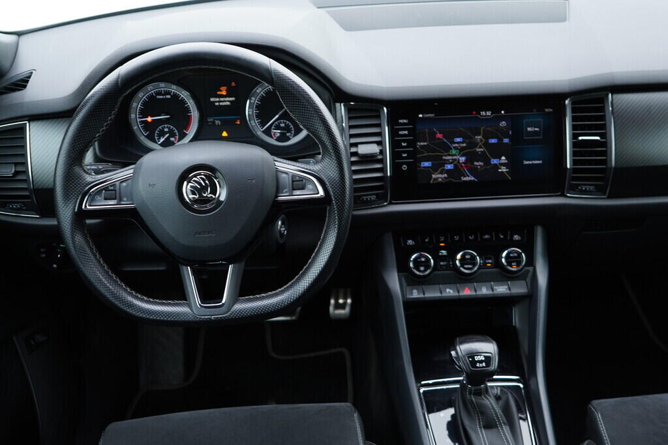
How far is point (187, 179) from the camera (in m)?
0.802
